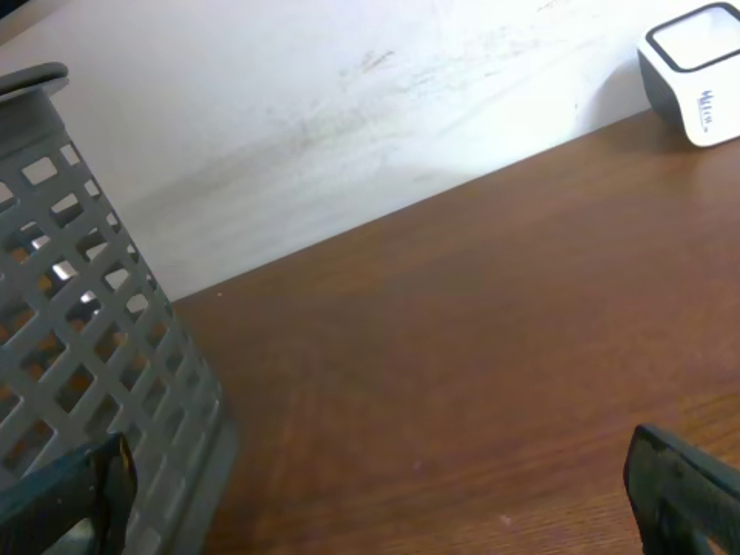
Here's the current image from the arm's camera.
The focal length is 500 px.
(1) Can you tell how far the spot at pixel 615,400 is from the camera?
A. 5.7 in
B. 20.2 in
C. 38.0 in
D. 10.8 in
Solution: D.
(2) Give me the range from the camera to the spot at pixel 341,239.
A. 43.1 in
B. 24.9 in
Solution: B.
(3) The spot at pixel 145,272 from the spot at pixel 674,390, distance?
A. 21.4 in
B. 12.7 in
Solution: B.
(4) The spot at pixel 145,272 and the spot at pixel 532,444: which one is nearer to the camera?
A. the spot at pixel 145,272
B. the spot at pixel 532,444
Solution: B.
